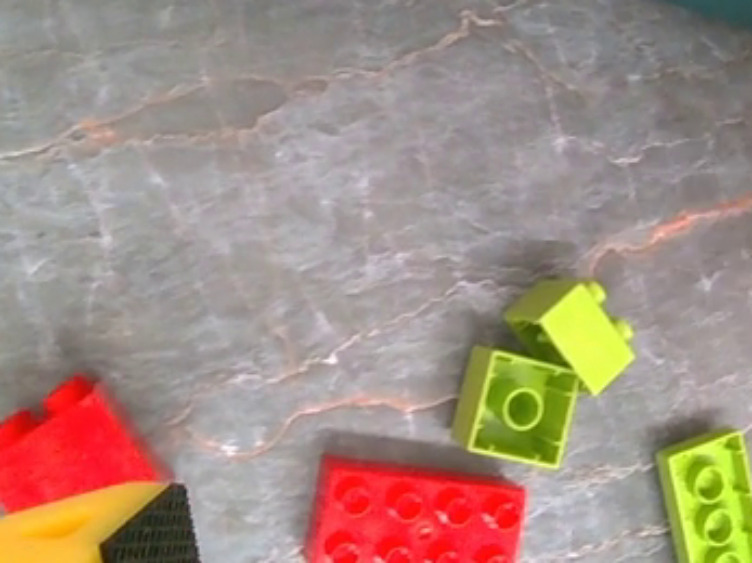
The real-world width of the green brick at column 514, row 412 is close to 1.4 inches.
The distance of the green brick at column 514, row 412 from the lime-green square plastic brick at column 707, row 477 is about 3.4 inches.
